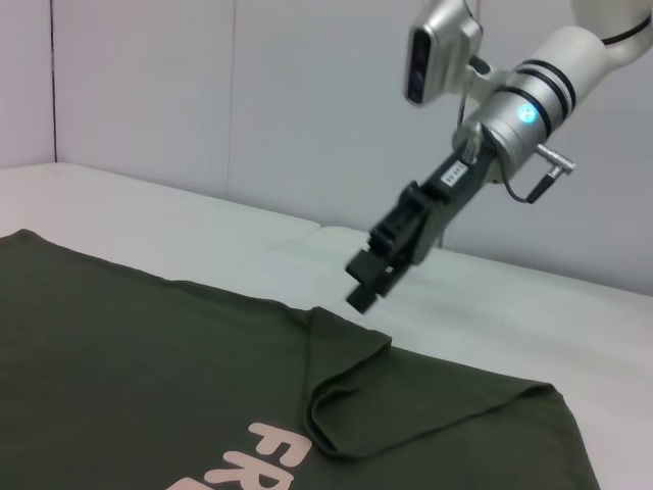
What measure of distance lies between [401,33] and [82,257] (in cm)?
49.5

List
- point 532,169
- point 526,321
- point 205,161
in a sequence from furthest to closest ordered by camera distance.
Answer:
point 205,161, point 532,169, point 526,321

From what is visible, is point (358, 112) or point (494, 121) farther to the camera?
point (358, 112)

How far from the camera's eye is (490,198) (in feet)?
2.730

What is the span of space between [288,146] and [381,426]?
23.20 inches

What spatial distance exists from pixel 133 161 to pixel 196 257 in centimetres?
41.7

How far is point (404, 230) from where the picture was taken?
0.471 metres

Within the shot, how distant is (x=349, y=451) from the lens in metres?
0.402

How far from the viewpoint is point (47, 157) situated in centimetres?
111.5

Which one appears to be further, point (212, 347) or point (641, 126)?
point (641, 126)

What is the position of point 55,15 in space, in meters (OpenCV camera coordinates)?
(-0.444, -0.394, 1.058)

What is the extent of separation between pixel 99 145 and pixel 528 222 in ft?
2.386

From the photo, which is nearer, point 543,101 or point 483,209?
point 543,101

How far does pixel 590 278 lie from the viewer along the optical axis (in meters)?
0.801

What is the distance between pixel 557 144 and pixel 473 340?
326mm

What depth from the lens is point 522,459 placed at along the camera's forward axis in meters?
0.410

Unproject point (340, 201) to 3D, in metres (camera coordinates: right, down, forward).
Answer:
(0.032, -0.072, 0.929)

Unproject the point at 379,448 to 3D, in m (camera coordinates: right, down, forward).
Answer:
(0.039, 0.131, 0.408)

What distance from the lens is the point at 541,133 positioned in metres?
0.502

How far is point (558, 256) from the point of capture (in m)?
0.813

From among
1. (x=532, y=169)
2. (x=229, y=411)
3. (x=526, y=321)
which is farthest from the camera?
(x=532, y=169)

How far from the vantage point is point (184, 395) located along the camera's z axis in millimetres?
446

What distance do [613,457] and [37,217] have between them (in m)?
0.712
